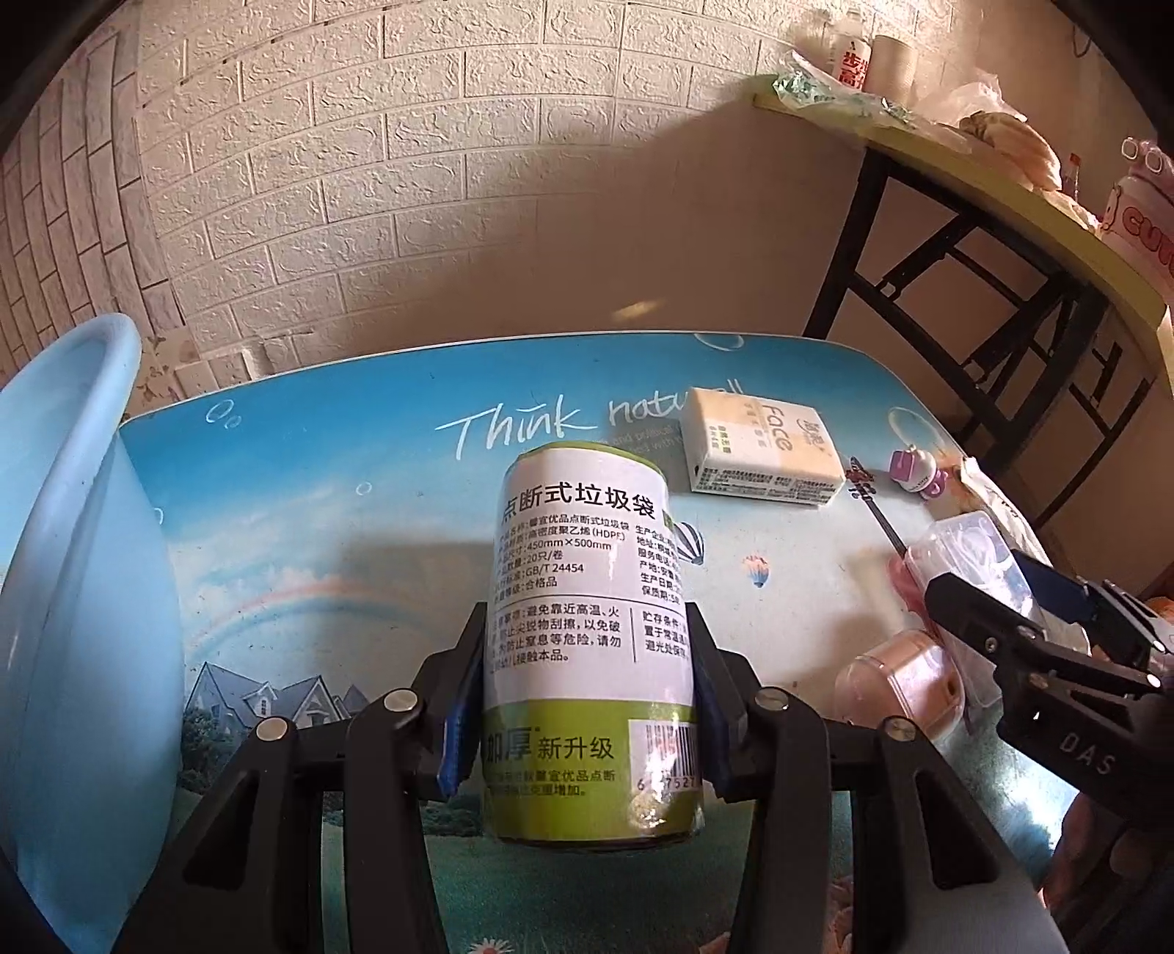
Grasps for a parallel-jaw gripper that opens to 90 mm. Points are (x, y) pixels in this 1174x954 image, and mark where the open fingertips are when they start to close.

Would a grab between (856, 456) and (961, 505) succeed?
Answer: Yes

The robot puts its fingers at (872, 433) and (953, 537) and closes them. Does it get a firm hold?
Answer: No

